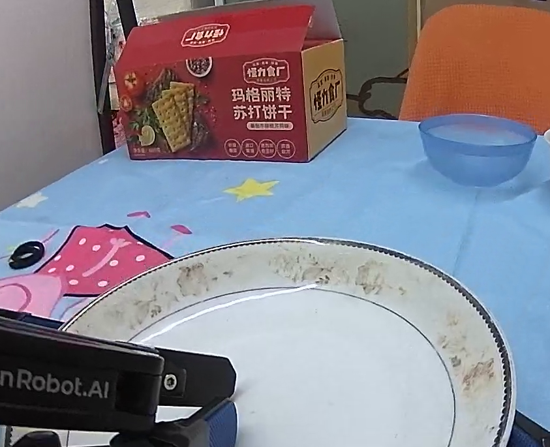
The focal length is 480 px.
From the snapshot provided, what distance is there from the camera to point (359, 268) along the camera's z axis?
0.181m

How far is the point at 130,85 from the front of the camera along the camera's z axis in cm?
50.4

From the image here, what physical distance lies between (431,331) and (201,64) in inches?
15.08

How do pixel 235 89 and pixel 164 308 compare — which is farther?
pixel 235 89

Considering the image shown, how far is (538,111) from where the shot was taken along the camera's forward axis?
2.579 feet

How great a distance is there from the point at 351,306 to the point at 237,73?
0.328 meters

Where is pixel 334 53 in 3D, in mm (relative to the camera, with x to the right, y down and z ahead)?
(57, -180, 489)

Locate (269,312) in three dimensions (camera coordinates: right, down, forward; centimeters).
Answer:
(-0.2, 3.4, 18.5)

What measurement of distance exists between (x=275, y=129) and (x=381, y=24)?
3.739 feet

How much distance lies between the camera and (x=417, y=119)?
934 millimetres

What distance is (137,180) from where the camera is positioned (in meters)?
0.477

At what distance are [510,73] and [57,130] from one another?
2.630 ft

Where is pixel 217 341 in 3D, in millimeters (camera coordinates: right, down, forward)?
(-22, 43, 179)

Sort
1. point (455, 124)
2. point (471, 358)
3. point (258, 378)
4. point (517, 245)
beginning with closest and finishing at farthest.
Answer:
point (471, 358) → point (258, 378) → point (517, 245) → point (455, 124)

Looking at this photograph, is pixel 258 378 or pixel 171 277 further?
pixel 171 277

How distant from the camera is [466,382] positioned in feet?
0.417

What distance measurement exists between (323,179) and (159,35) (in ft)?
0.829

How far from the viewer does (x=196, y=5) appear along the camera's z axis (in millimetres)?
1723

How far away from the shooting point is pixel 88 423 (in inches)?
4.02

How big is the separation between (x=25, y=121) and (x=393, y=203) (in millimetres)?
584

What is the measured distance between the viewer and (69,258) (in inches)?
13.50

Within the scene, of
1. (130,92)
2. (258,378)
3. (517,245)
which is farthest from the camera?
(130,92)

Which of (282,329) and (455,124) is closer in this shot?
(282,329)
